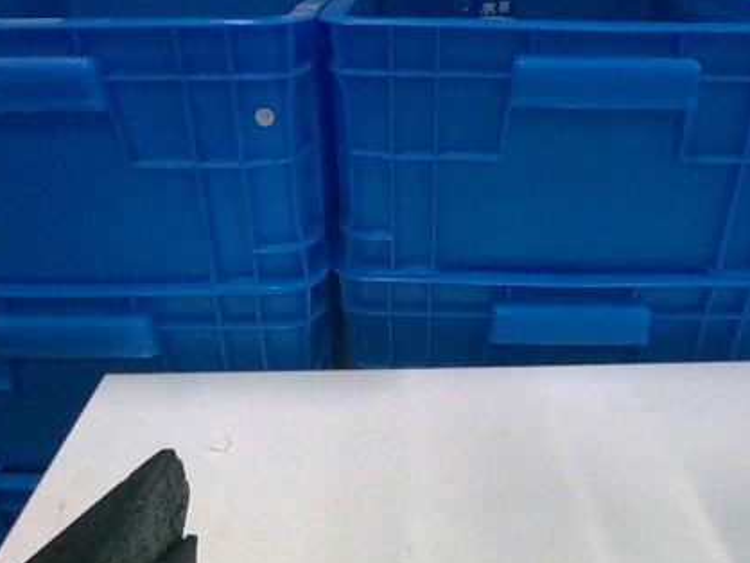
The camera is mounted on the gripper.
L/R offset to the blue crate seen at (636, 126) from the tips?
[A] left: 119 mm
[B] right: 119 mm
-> [B]
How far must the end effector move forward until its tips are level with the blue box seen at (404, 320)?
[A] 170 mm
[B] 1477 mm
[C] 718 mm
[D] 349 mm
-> [D]
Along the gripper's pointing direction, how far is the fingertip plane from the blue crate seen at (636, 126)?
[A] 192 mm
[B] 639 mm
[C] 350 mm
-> [C]
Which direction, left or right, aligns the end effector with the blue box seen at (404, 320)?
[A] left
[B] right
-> [A]
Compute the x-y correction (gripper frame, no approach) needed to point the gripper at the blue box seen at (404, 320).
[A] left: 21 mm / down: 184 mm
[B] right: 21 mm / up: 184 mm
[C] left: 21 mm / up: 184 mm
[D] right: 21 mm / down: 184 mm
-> [A]
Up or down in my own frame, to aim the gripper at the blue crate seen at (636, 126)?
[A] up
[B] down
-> [B]
